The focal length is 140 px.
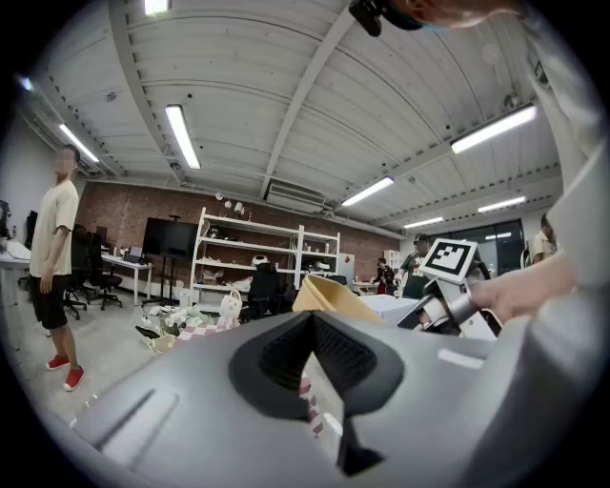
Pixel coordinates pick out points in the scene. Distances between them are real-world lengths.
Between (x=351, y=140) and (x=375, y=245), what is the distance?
12.388 feet

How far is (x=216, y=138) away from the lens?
170.0 centimetres

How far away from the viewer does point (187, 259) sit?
7.527 ft

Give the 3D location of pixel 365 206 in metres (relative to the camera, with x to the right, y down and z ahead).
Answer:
(1.568, -0.991, 3.662)

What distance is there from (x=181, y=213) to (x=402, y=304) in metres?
4.20

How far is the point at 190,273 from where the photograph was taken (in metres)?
2.52

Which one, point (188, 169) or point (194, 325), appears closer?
point (194, 325)

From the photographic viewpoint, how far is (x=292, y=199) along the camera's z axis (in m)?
3.04

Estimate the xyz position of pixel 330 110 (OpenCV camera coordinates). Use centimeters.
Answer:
(26.5, -154.6, 130.4)

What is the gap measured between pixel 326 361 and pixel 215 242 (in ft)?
9.99

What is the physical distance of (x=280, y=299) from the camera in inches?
80.94

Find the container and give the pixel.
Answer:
(329, 300)

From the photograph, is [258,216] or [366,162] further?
[258,216]

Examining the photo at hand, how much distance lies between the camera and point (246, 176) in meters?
2.71

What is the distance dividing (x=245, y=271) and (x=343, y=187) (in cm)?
272.0

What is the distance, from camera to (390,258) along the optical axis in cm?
466.2

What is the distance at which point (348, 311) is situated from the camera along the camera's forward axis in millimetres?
237

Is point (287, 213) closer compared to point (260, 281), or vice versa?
point (260, 281)
